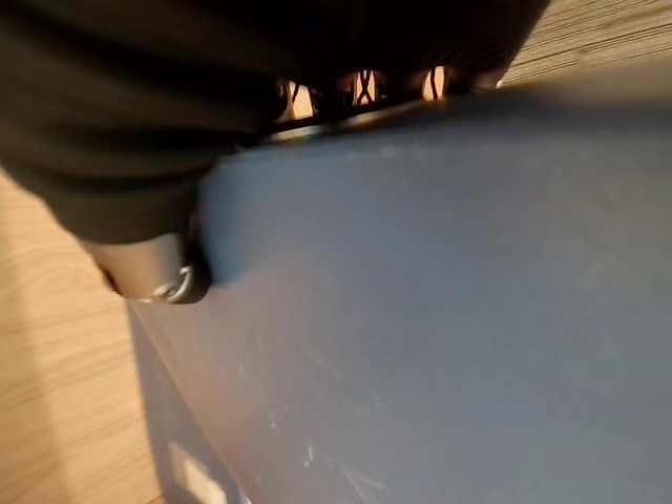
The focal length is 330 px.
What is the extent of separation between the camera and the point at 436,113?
49mm

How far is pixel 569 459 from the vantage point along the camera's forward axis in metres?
0.050

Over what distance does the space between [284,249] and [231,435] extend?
10.3 centimetres

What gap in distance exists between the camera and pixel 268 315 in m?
0.088

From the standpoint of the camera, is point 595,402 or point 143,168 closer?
point 595,402

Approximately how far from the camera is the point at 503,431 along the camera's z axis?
0.055 metres

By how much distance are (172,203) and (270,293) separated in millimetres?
31

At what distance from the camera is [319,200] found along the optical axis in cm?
6.1

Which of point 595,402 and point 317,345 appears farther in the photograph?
point 317,345

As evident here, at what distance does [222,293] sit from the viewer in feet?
0.327

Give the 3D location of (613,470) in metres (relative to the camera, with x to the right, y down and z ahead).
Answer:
(0.041, 0.029, 0.046)

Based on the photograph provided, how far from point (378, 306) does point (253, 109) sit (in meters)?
0.044

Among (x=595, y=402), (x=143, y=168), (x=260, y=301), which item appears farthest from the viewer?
(x=260, y=301)

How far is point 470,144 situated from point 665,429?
0.140 ft

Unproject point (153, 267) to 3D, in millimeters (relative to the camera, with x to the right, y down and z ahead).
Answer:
(-44, 0, 88)

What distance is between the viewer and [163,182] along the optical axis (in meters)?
0.072

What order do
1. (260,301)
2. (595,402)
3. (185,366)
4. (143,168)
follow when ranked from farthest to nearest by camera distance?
(185,366)
(260,301)
(143,168)
(595,402)

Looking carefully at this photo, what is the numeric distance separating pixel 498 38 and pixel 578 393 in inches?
2.58

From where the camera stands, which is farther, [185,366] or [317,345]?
[185,366]

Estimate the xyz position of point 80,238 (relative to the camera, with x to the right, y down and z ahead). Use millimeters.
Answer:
(-57, -7, 79)

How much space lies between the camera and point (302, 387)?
9.0cm

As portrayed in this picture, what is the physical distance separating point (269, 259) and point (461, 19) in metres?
0.060

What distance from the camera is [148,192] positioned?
0.072 meters
